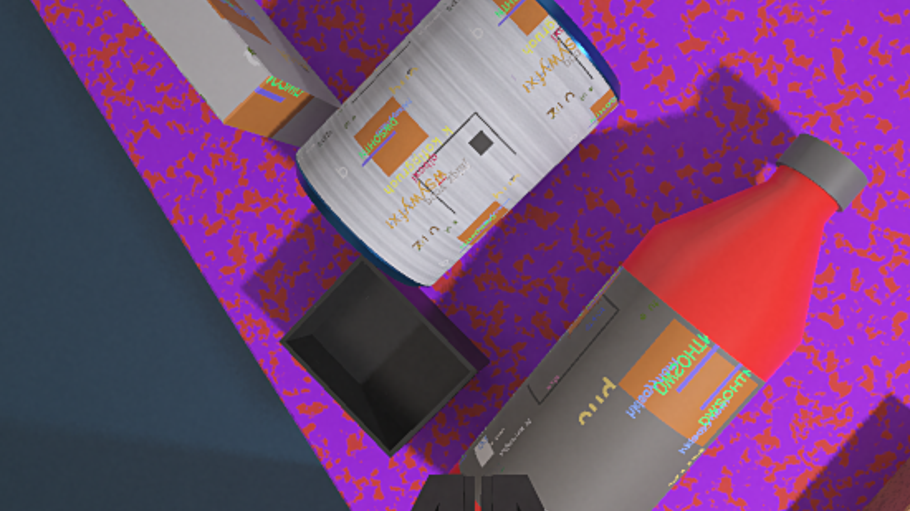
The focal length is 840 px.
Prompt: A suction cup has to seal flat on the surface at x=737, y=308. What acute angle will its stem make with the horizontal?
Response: 83°

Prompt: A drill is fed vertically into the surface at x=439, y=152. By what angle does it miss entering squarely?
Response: 16°

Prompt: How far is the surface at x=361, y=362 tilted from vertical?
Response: 90°

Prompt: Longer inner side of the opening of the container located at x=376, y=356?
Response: 6.3 cm

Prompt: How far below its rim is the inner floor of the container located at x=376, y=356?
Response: 3.0 cm

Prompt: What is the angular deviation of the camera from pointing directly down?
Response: 12°

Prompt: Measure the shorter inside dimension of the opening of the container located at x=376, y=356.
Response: 4.8 cm

